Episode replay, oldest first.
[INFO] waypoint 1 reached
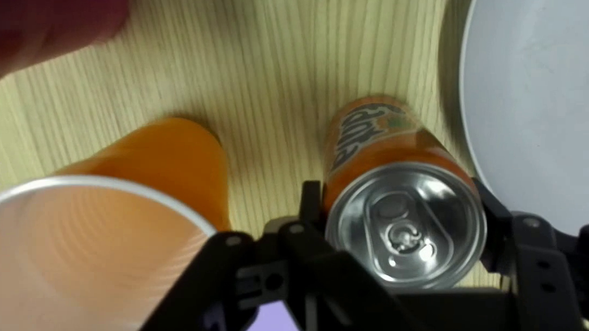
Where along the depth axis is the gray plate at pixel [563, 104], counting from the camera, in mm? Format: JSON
{"answer_mm": 209}
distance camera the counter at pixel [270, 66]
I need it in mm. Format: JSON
{"answer_mm": 221}
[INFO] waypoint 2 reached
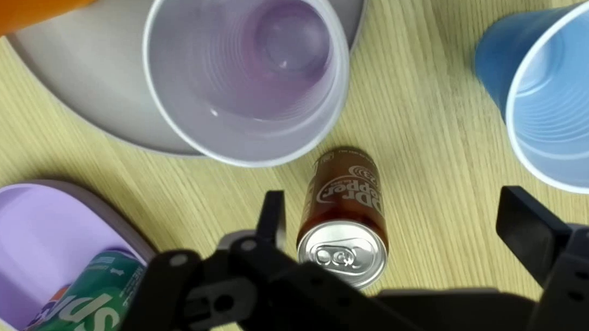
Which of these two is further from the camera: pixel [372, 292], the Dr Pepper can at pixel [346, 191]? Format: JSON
{"answer": "pixel [372, 292]"}
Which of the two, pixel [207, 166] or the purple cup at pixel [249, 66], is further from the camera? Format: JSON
{"answer": "pixel [207, 166]"}
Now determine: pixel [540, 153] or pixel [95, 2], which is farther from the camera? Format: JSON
{"answer": "pixel [95, 2]"}
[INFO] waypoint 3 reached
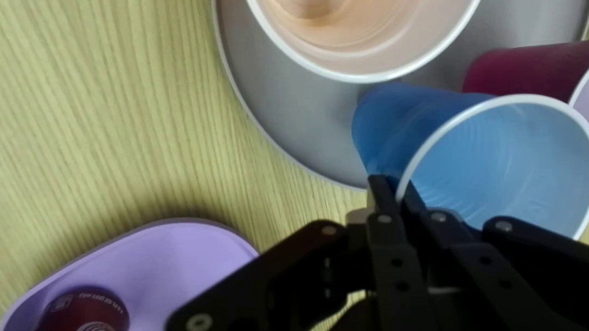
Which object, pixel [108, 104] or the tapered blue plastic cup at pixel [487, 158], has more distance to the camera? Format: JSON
{"answer": "pixel [108, 104]"}
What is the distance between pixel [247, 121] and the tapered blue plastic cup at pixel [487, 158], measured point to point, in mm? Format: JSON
{"answer_mm": 153}
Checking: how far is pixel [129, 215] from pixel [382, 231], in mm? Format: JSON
{"answer_mm": 216}
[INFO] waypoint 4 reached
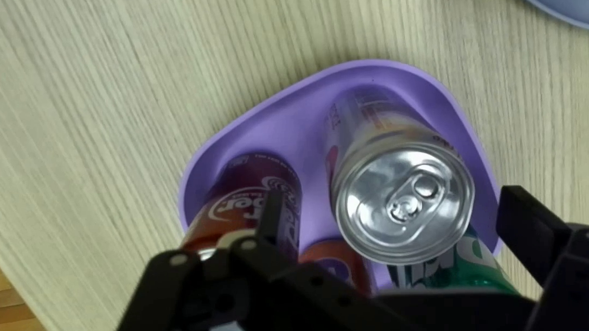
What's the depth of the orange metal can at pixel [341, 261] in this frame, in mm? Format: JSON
{"answer_mm": 257}
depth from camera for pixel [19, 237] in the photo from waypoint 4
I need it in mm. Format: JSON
{"answer_mm": 291}
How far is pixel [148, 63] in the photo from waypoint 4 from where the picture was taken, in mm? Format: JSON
{"answer_mm": 240}
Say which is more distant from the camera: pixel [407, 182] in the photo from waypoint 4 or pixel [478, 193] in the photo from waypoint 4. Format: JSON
{"answer": "pixel [478, 193] in the photo from waypoint 4"}
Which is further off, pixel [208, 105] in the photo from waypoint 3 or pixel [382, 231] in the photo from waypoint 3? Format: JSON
{"answer": "pixel [208, 105] in the photo from waypoint 3"}
